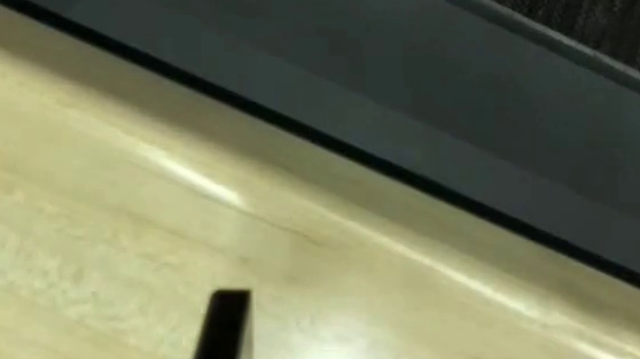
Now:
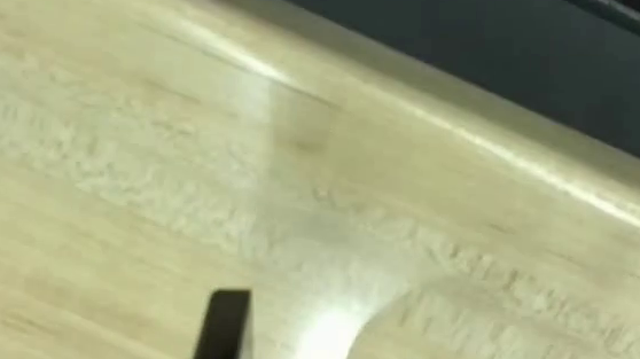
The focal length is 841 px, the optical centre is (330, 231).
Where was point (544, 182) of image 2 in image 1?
[522, 318]
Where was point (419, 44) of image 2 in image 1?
[408, 93]
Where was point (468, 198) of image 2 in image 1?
[448, 332]
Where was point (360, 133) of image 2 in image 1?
[342, 268]
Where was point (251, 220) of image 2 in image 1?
hidden
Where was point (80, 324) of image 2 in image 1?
out of view
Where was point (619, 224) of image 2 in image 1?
[597, 358]
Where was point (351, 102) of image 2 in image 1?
[333, 239]
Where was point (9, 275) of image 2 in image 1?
out of view
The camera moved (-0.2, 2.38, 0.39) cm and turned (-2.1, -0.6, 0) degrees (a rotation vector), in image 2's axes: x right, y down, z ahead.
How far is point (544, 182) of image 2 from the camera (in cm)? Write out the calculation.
Match in image 1: (522, 318)
Lens distortion: small
With the camera's turn undone = (522, 318) rotated by (2.1, 0.6, 0) degrees = (531, 287)
Shift in y = 287 - 182 = 105 px
Pixels from centre = 287 - 231 = 56 px
Depth = (focal length × move down - pixels from centre × move ahead) / shift = (841 × 2.38 - 56 × 0.39) / 105 = (2001.58 - 21.84) / 105 = 1979.74 / 105 = 18.9 cm
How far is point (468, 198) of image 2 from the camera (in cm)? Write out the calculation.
Match in image 1: (448, 332)
Lens distortion: small
With the camera's turn undone = (448, 332) rotated by (2.1, 0.6, 0) degrees = (457, 301)
Shift in y = 301 - 198 = 103 px
Pixels from centre = 301 - 231 = 70 px
Depth = (focal length × move down - pixels from centre × move ahead) / shift = (841 × 2.38 - 70 × 0.39) / 103 = (2001.58 - 27.3) / 103 = 1974.28 / 103 = 19.2 cm
